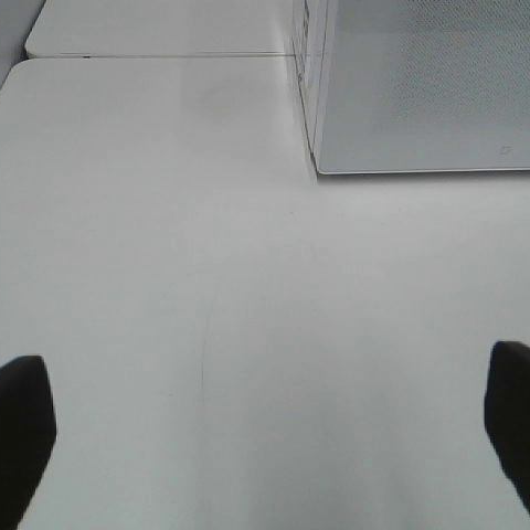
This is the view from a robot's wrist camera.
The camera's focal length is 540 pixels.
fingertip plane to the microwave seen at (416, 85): 37.0 cm.
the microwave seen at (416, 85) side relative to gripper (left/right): Right.
